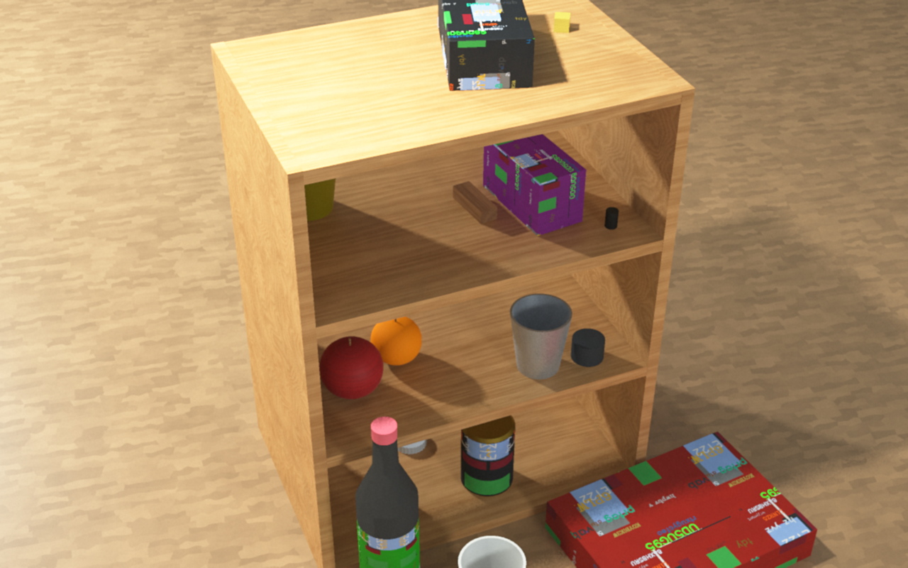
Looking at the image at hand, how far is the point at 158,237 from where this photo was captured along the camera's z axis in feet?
7.405

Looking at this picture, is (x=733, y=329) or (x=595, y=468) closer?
(x=595, y=468)

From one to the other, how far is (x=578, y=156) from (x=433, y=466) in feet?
1.592

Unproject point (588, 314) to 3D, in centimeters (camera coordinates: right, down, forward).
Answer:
(18.7, 4.3, 172.5)

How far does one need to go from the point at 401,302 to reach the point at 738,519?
573 mm

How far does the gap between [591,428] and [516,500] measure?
0.186 m

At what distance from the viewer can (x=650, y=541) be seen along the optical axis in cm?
161.3

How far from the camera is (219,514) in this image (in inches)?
67.72

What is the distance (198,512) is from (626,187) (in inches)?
29.04

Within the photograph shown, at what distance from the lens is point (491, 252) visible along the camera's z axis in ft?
4.901

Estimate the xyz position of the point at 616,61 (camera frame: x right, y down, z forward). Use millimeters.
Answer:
(191, -260, 1452)

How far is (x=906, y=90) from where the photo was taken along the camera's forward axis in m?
2.717

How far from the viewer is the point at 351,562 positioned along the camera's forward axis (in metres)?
1.631

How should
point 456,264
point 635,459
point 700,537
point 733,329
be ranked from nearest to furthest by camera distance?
point 456,264 → point 700,537 → point 635,459 → point 733,329

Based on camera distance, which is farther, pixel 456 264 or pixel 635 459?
pixel 635 459

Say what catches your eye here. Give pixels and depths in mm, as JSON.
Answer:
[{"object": "block", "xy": [474, 202], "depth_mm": 1549}]

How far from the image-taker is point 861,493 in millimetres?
1756

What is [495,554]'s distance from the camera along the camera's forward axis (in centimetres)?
155.0
